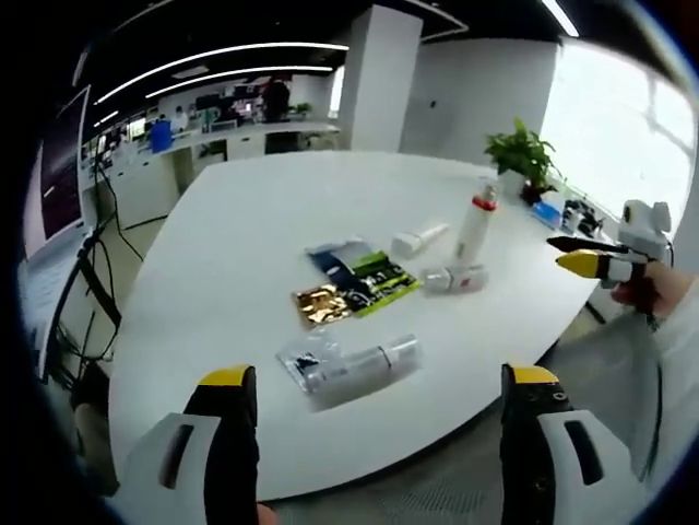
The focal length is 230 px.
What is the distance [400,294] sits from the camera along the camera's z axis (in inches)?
12.86

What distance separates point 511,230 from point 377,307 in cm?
52.8

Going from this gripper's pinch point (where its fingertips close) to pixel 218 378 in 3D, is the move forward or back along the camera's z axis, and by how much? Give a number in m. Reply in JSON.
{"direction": "back", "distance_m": 0.045}

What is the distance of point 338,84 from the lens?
12.441 feet

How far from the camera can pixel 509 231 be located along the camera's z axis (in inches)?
22.86

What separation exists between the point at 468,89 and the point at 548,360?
122.90 inches

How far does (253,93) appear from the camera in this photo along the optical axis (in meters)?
3.150

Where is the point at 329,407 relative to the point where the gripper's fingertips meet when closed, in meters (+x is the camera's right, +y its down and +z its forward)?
(-0.039, 0.083, 0.068)

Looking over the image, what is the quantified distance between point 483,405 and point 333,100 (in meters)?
5.450

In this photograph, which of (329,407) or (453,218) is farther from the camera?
(453,218)

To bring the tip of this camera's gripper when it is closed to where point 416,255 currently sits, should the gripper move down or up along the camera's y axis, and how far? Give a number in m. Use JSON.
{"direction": "up", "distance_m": 0.076}

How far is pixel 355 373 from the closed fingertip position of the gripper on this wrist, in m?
0.091

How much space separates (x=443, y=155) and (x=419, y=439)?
325.4cm

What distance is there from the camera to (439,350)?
261 mm

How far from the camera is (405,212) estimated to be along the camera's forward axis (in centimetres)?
55.0

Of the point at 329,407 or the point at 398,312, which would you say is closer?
the point at 329,407

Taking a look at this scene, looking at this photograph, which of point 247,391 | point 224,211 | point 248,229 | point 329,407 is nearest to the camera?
point 247,391

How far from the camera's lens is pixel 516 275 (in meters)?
0.411

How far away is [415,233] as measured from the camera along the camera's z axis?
0.424m

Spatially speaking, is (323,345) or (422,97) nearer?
(323,345)

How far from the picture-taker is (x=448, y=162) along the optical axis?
50.06 inches

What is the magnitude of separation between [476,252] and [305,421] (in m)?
0.364

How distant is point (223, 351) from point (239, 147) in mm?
2261

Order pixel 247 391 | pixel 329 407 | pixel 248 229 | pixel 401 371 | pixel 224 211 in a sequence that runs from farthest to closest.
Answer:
pixel 224 211 → pixel 248 229 → pixel 401 371 → pixel 329 407 → pixel 247 391

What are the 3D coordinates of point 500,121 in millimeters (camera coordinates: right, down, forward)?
(1434, -1649, 1903)

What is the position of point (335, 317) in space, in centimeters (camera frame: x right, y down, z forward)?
(-4.6, 6.0, 28.0)

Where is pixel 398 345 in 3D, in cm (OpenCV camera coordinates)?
(2.7, 8.0, 23.4)
